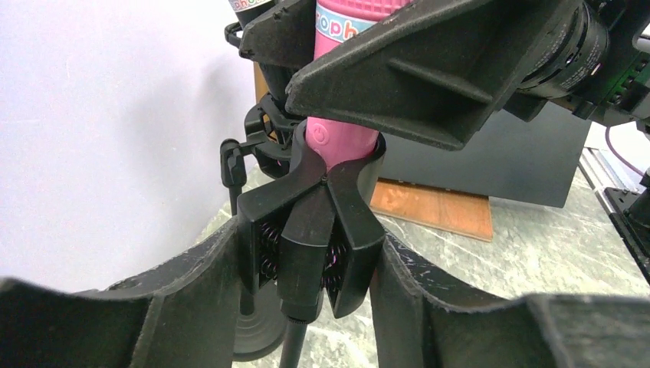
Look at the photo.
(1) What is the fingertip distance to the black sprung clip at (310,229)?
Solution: 1.4in.
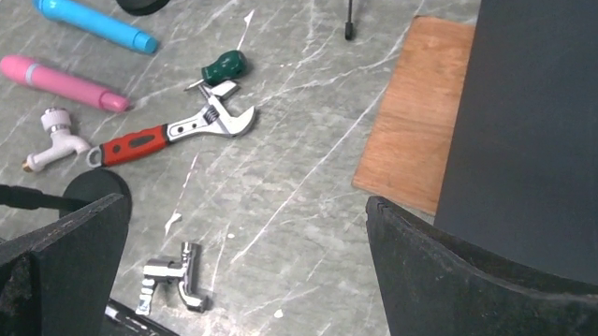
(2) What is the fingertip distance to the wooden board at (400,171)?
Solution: 13.3in.
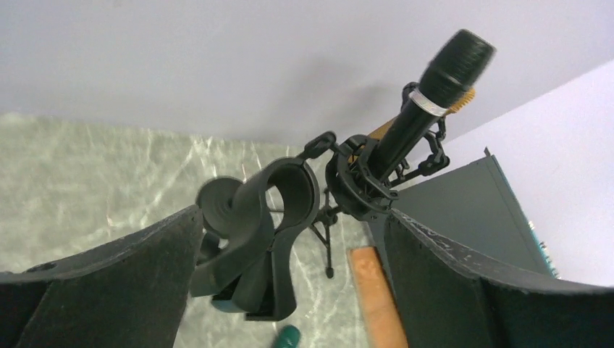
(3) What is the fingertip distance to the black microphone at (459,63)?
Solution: 8.5in.
